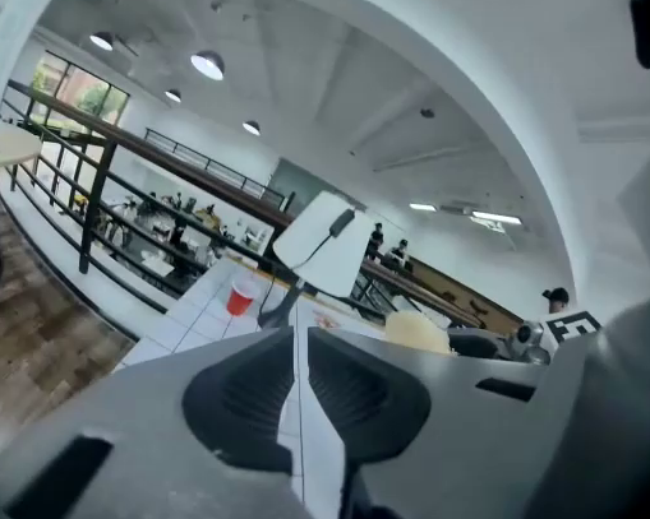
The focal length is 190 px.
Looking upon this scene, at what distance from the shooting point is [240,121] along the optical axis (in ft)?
14.52

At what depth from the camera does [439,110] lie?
245.6 cm

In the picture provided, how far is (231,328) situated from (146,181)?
6378mm

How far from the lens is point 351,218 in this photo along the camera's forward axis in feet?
1.19

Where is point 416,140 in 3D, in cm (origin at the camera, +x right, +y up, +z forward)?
(205.7, 247.9, 355.2)

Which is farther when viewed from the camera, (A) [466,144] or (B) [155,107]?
(B) [155,107]

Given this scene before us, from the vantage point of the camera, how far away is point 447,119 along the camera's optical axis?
2.56 m

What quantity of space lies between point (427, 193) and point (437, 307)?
5.43 m

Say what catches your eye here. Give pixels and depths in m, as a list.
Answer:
- red cup (239,300): 0.433 m
- lamp (325,242): 0.363 m

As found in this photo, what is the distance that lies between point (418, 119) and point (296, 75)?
103.93 inches

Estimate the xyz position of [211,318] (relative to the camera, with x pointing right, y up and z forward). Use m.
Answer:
(-0.255, -0.142, 0.393)

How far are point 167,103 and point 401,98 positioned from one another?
6.69 metres

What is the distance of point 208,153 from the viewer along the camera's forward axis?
4.69m

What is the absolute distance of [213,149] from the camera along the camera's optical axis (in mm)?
4669

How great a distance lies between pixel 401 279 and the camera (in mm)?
1033

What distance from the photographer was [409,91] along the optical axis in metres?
2.38

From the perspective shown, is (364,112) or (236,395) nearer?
(236,395)

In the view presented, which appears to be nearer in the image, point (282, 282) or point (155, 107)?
point (282, 282)
